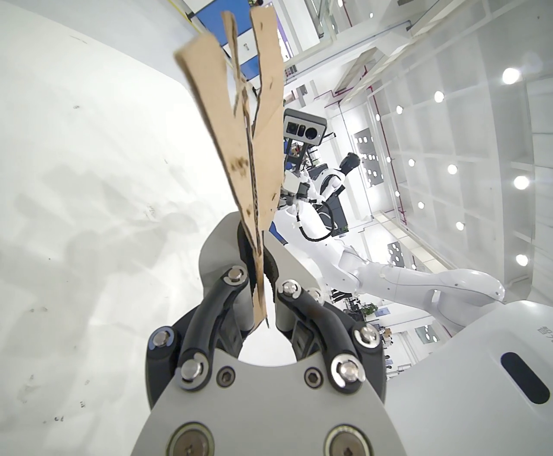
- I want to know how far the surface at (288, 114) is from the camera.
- 0.30 meters
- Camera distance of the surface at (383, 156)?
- 7.35 meters
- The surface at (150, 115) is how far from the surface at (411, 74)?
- 7.50 meters
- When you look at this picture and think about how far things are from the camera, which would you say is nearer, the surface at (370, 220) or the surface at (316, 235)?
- The surface at (316, 235)
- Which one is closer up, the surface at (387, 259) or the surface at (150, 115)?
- The surface at (150, 115)
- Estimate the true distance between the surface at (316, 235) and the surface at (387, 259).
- 8.10 meters
